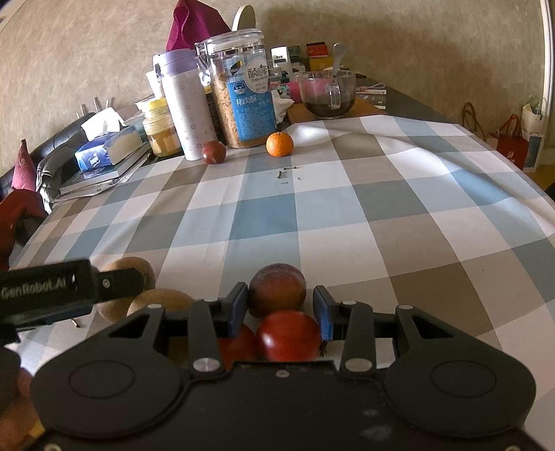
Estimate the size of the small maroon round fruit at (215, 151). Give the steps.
True size: about 3.7 cm
Edge pixels: (201, 153), (226, 151)
Size in pixels = sqrt((226 - 201)^2 + (153 - 151)^2) = 25 px
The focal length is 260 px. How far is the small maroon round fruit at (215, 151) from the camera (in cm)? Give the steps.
Depth = focal length * true size / size in pixels = 260 * 3.7 / 25 = 38.5 cm
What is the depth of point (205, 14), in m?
0.682
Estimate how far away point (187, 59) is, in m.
0.313
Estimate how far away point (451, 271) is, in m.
0.165
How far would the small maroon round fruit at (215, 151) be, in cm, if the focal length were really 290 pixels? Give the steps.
Depth = focal length * true size / size in pixels = 290 * 3.7 / 25 = 42.9 cm
